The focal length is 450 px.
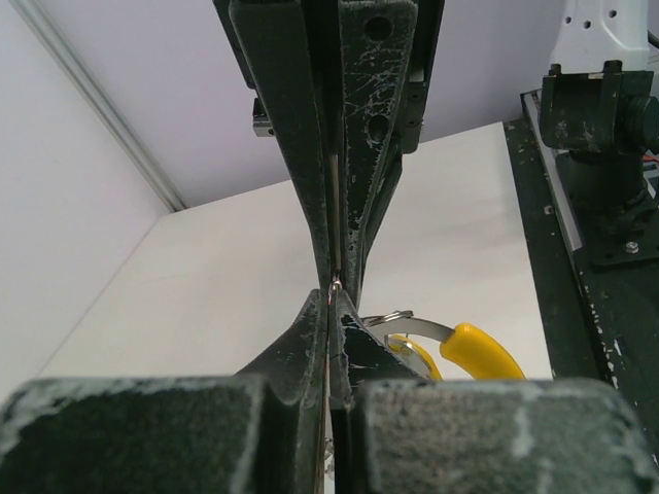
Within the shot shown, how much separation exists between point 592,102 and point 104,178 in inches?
31.54

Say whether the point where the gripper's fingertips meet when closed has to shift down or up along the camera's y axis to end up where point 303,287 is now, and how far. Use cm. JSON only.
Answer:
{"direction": "down", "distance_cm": 3.3}

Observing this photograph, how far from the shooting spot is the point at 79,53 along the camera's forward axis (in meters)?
0.81

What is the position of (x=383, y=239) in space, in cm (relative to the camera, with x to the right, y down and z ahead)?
(6.9, -1.0, 57.2)

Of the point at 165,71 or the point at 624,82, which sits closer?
the point at 624,82

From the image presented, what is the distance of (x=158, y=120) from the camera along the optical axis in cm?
86.9

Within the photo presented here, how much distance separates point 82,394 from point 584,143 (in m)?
0.43

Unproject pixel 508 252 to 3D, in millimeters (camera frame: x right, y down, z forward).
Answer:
(188, 6, 465)

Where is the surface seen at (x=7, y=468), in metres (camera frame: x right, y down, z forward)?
(-0.022, 0.015, 0.030)

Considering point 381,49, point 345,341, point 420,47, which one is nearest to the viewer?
point 345,341

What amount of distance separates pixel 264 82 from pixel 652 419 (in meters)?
0.33

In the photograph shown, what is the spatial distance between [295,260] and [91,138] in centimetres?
50.1

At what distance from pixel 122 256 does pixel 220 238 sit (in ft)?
0.74

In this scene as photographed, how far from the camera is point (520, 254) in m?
0.46

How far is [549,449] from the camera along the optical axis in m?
0.03

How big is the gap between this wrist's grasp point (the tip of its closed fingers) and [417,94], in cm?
8.9

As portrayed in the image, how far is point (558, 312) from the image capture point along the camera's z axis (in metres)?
0.39

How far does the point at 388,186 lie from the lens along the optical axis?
8.15 inches

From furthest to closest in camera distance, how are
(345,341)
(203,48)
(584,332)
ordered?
(203,48) → (584,332) → (345,341)

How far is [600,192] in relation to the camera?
1.373 feet

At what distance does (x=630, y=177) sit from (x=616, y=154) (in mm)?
39

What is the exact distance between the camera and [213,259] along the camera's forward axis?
71.7cm

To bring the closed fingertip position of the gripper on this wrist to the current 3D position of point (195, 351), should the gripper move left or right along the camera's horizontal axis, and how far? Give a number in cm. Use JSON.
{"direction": "left", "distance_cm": 16.8}

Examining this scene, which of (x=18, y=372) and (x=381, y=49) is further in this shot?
(x=18, y=372)

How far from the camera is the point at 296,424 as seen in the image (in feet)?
0.14

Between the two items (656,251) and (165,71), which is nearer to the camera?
(656,251)

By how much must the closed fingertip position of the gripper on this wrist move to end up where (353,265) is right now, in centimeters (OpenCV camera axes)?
(0.9, -1.2, 2.0)
